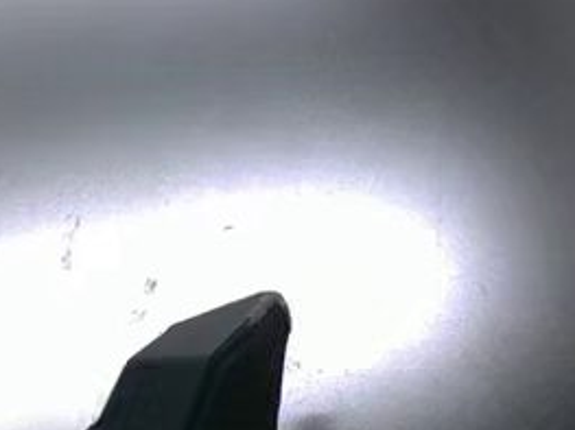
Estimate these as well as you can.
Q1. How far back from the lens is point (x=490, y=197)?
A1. Approx. 5.0 in

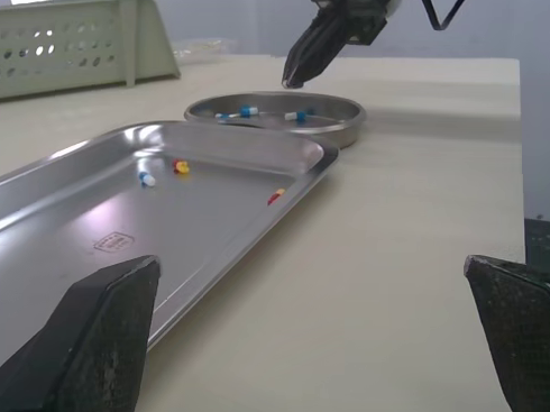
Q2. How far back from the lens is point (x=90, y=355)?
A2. Approx. 2.5 in

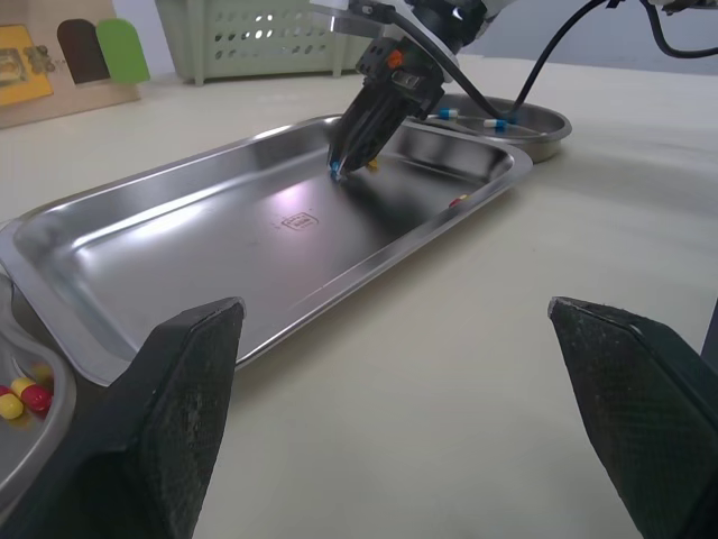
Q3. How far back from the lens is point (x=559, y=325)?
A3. Approx. 3.9 in

